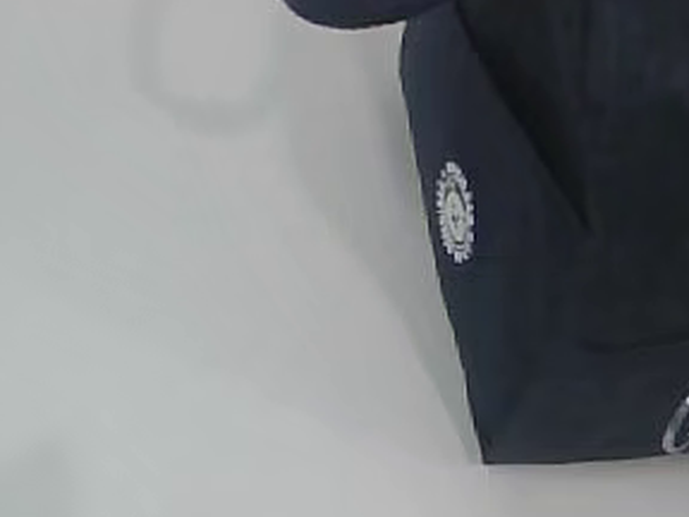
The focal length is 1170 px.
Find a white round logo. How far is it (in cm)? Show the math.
Location: (455, 197)
Endpoints: (448, 164), (464, 261)
Span in the image = sqrt((464 - 448)**2 + (261 - 164)**2) = 98 px
Actual span ~ 3.3 cm
Depth = focal length * actual span / span in the image = 1170 * 3.3 / 98 = 39.4 cm
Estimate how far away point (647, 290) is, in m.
0.321
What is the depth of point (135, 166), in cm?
50.3
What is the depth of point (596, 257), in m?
0.316
